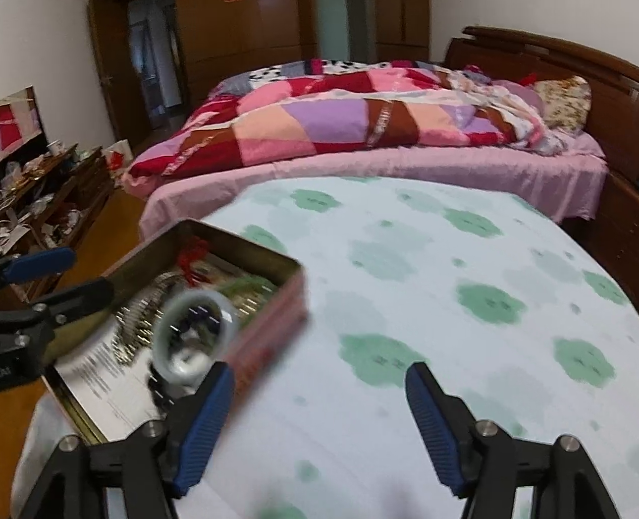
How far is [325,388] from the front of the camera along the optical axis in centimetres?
20.0

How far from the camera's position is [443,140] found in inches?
36.41

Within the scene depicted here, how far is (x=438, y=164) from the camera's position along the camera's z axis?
0.884 m

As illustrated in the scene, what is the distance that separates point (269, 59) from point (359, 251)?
3171 mm

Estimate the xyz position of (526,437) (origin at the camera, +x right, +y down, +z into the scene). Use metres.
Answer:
(0.143, 0.117, 0.150)

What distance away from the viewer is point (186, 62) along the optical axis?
98.03 inches

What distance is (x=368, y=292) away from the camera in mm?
267

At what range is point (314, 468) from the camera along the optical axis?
15.5 cm

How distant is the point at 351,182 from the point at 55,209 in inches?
70.91

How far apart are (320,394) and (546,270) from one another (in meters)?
0.263

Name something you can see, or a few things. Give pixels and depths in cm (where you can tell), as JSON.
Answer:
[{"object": "pale jade bangle", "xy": [193, 332]}, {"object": "open metal tin", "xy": [271, 259], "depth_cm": 25.1}, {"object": "round table", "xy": [478, 297], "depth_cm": 25.1}, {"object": "cluttered low cabinet", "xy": [39, 191]}]

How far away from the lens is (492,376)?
192 mm

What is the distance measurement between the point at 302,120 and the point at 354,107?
0.580 ft

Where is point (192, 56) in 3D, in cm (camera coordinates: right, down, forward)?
(-127.0, -210.2, 246.2)

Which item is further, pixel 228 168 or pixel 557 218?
pixel 557 218

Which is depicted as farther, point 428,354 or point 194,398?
point 428,354

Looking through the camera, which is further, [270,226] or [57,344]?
[270,226]

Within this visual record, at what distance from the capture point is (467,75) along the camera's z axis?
5.403 ft
